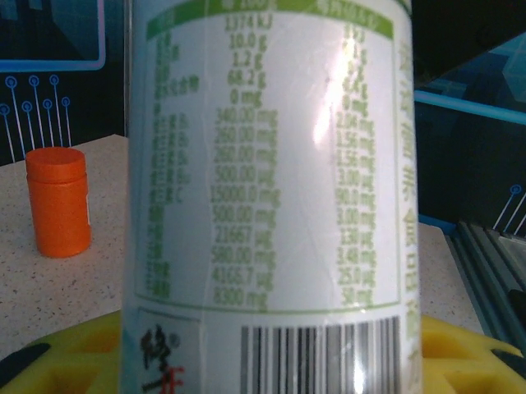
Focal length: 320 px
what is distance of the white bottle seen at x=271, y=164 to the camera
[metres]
0.044 metres.
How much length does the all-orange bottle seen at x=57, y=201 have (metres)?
0.116 metres.
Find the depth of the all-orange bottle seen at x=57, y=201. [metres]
0.312 metres.
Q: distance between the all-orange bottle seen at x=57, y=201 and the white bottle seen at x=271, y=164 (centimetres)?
33.7 centimetres.
